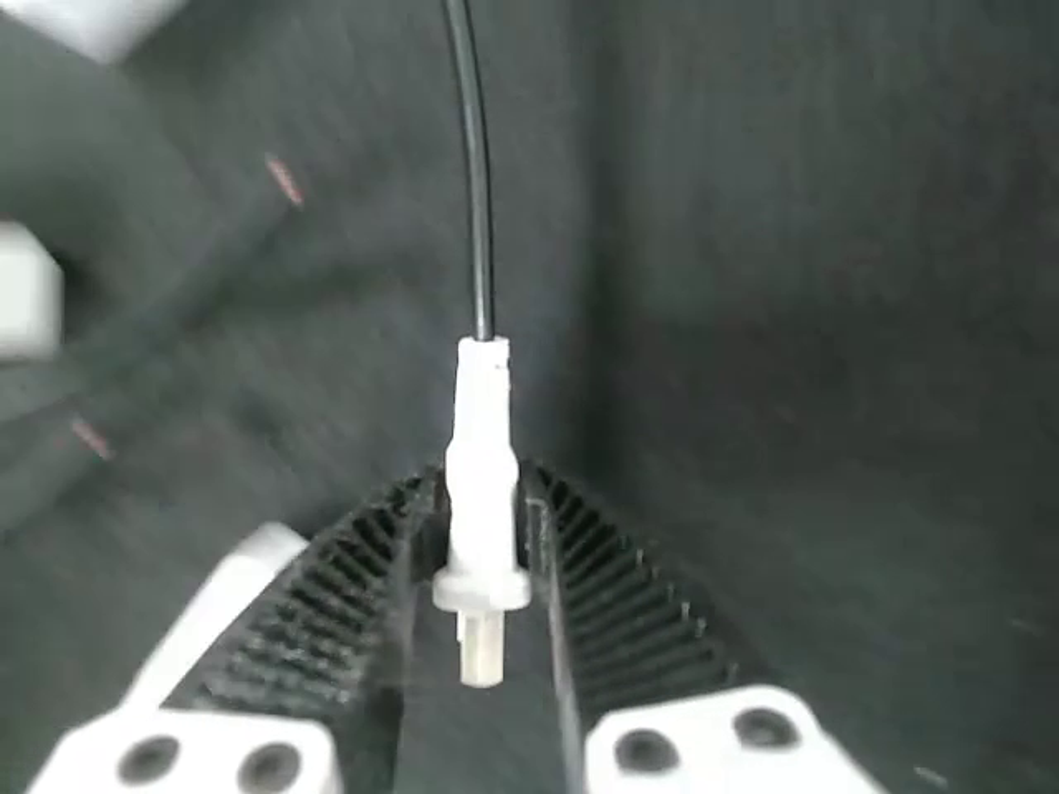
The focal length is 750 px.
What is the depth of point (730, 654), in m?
0.087
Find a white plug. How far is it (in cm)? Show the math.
Position in the image: (483, 583)
Endpoints: (482, 343), (482, 687)
Size in the image = 687 - 343 = 344 px
Physical size ≈ 5.9 cm
Depth = focal length * physical size / size in the image = 750 * 5.9 / 344 = 12.9 cm
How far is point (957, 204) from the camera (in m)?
0.130
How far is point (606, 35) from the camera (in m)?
0.132
